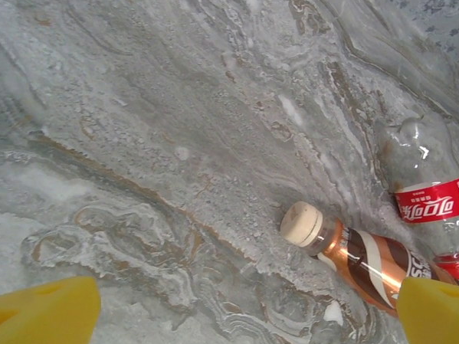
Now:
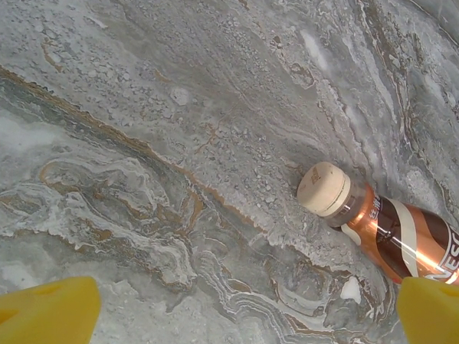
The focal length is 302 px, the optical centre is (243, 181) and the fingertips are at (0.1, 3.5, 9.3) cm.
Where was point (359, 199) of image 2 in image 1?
[330, 231]
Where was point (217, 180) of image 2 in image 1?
[212, 219]
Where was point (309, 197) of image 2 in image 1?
[289, 231]
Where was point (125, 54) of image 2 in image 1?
[140, 124]
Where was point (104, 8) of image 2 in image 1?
[125, 91]
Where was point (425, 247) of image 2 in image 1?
[389, 270]
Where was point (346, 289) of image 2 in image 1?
[329, 312]
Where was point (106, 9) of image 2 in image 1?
[126, 92]
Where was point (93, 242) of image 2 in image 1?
[114, 271]
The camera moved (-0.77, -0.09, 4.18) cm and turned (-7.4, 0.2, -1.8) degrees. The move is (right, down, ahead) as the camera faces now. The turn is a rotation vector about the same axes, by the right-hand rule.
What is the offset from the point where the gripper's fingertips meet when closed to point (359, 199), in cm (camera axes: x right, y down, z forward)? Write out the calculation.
In image 1: (330, 231)
Lens distortion: small
With the camera's turn undone = (330, 231) rotated by (7.4, -0.2, 1.8) degrees = (327, 194)
Parallax in x = 327 - 359 = -32 px
Pixels from centre = 327 - 243 = 84 px
Depth = (focal length * move right - pixels from centre * move ahead) / parallax = (302 * (-0.77) - 84 * 4.18) / (-32) = (-232.54 - 351.12) / (-32) = -583.66 / (-32) = 18.2 cm
Right of the camera = (x - centre x) * depth / focal length = (359 - 243) * 18.2 / 302 = 7.0 cm
Down from the camera = (y - centre y) * depth / focal length = (199 - 181) * 18.2 / 302 = 1.1 cm
Offset = (right, down, depth) - fingertips = (7.0, 1.1, 18.2) - (0.1, 3.5, 9.3) = (6.9, -2.4, 8.9) cm
Between the fingers? no
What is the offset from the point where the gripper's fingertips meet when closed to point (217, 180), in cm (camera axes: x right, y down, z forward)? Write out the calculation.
In image 1: (212, 219)
Lens distortion: small
With the camera's turn undone = (212, 219) rotated by (7.4, -0.2, 1.8) degrees = (211, 179)
Parallax in x = 211 - 217 = -6 px, too small to triangulate
Depth by eye: about 17.5 cm
Right of the camera = (x - centre x) * depth / focal length = (217 - 243) * 17.5 / 302 = -1.5 cm
Down from the camera = (y - centre y) * depth / focal length = (180 - 181) * 17.5 / 302 = -0.1 cm
Offset = (right, down, depth) - fingertips = (-1.5, -0.1, 17.5) - (0.1, 3.5, 9.3) = (-1.6, -3.6, 8.2) cm
Between the fingers? no
